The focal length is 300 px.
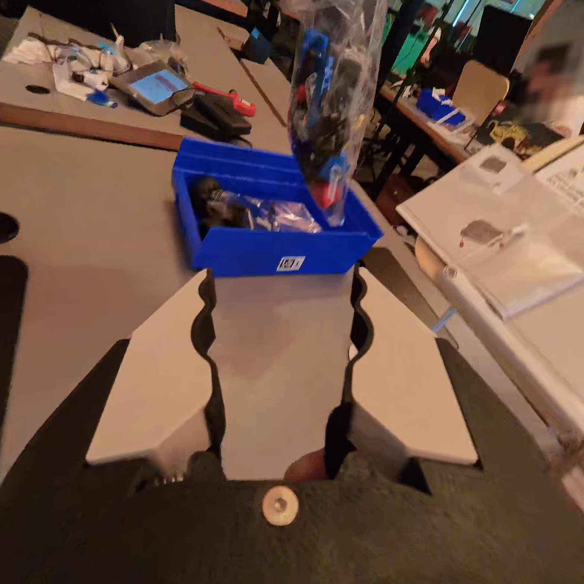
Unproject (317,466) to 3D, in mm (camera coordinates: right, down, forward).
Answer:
(26, 185, 315)

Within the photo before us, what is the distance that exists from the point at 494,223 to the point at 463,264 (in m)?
0.060

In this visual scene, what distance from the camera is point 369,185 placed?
270.1 centimetres

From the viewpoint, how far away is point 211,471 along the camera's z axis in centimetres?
5.6

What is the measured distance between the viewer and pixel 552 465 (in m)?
0.190

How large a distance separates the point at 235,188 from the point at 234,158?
0.176ft

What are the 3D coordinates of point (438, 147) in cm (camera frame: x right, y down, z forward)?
(93.0, -92.1, 197.5)

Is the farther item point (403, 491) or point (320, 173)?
point (320, 173)

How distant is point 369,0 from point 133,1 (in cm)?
87.1

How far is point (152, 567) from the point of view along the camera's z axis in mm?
41

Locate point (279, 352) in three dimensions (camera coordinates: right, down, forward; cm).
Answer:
(-1.8, 8.2, 39.8)

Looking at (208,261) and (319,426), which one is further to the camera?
(208,261)

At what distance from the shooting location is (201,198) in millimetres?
478

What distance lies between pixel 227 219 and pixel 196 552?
1.562 ft

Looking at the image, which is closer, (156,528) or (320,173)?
(156,528)

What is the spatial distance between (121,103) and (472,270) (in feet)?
2.305

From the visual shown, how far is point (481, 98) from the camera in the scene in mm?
1701

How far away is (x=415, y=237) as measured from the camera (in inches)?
90.52

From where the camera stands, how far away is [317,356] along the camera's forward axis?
0.416 metres

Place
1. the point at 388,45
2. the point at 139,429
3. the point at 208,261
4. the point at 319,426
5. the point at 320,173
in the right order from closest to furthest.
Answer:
the point at 139,429, the point at 320,173, the point at 319,426, the point at 208,261, the point at 388,45

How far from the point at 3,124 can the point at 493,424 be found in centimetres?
73.9

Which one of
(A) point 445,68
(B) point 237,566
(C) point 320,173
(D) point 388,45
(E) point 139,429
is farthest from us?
(A) point 445,68

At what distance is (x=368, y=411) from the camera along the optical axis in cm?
6.9
